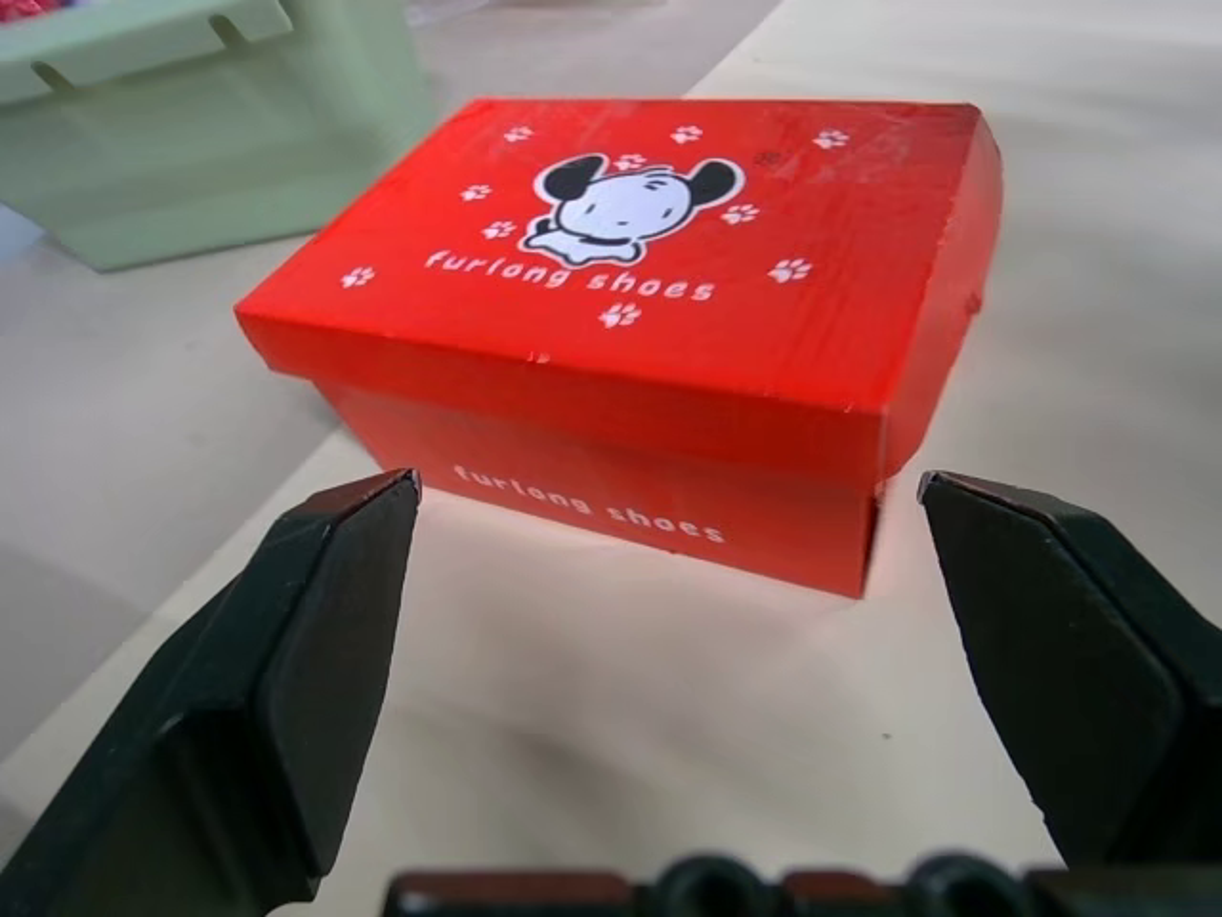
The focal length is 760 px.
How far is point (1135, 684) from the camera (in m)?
0.064
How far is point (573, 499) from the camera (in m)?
0.234
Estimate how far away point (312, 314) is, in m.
0.226
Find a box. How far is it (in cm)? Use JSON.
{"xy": [669, 325], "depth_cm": 18.8}
